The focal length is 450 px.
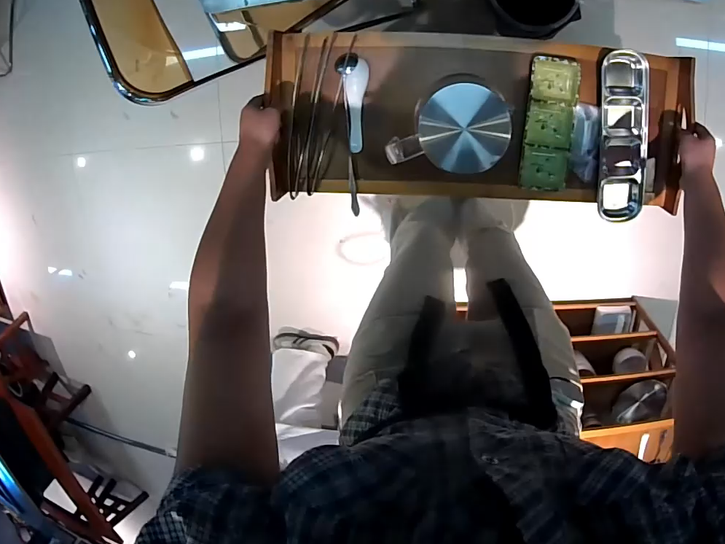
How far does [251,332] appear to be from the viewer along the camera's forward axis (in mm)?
392

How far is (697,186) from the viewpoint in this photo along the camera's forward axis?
16.85 inches

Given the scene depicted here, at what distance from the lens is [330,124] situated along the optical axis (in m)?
0.658

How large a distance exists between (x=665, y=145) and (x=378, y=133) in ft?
1.526

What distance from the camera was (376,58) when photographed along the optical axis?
1.961 feet

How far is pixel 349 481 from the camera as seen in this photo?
0.246 metres

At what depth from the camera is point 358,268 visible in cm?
155.0

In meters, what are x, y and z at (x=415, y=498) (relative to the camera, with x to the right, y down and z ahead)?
(0.024, 0.133, 0.235)

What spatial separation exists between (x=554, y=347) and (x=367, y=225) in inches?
36.61

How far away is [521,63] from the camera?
0.561 metres

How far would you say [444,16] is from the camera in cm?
111.8

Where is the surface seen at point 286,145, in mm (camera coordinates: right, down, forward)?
(-119, -187, 656)

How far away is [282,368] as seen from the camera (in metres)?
1.506

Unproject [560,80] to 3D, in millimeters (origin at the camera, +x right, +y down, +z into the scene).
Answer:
(285, -276, 560)
